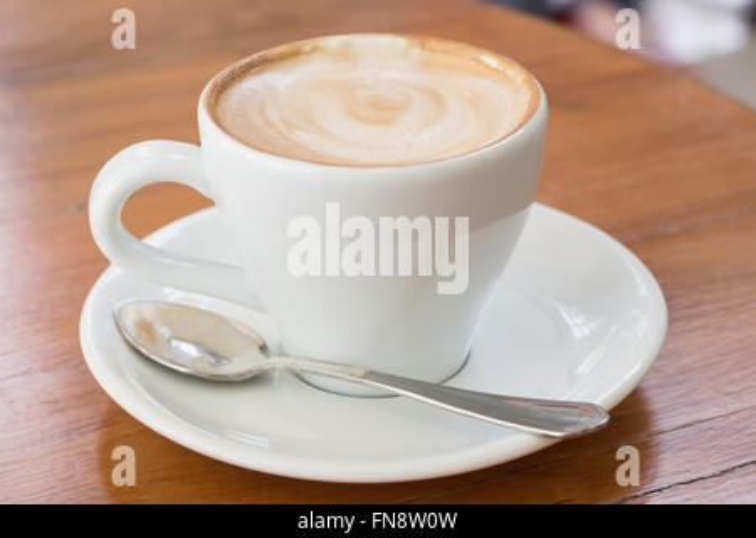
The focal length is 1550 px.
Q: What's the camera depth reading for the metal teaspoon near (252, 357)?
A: 0.406 m
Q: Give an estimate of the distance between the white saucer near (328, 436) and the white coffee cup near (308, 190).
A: 0.061 m
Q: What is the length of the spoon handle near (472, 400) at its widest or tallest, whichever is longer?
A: 0.079 m
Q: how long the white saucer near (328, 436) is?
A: 0.142 m
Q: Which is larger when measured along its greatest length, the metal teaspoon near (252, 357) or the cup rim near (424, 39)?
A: the metal teaspoon
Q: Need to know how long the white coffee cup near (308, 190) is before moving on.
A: 0.106 m
